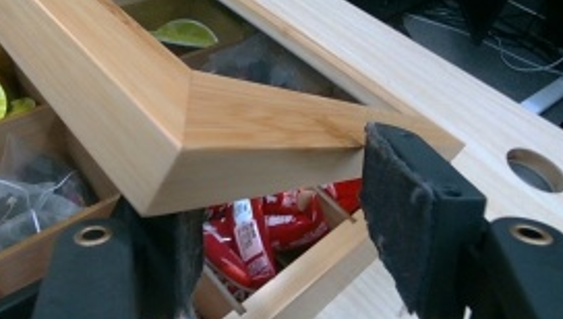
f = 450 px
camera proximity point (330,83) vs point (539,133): point (330,83)
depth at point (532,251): 2.5 inches
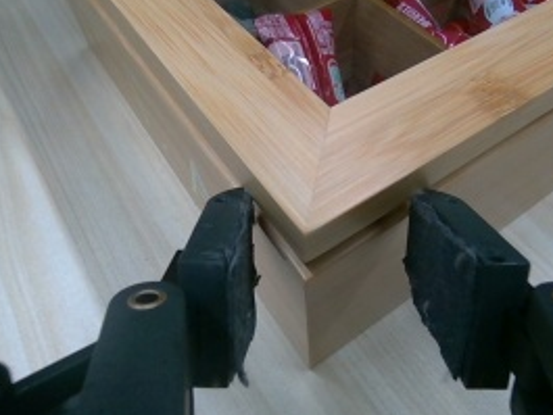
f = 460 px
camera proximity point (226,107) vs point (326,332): point (226,107)
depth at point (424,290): 3.4 inches
